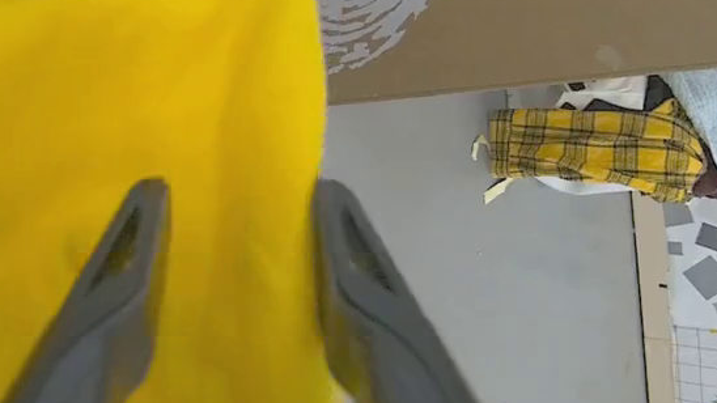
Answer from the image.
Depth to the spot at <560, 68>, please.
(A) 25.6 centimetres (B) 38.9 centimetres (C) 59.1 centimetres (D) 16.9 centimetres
C
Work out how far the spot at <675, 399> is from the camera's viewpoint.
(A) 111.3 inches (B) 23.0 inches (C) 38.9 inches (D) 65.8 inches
D
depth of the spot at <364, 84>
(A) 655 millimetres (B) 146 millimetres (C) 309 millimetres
A
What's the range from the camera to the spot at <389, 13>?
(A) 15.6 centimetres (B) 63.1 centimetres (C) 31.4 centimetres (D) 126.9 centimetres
B
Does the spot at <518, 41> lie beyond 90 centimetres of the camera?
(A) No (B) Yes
A
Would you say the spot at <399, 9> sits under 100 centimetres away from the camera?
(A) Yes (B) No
A
